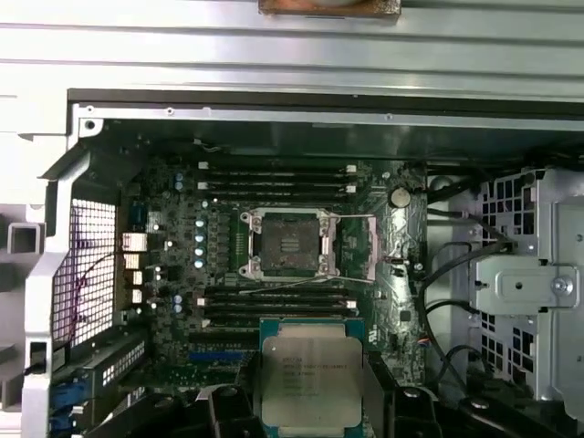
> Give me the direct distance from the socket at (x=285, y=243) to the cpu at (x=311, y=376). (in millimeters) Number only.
225
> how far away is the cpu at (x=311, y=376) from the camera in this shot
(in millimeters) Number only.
153
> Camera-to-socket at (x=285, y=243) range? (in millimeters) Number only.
373
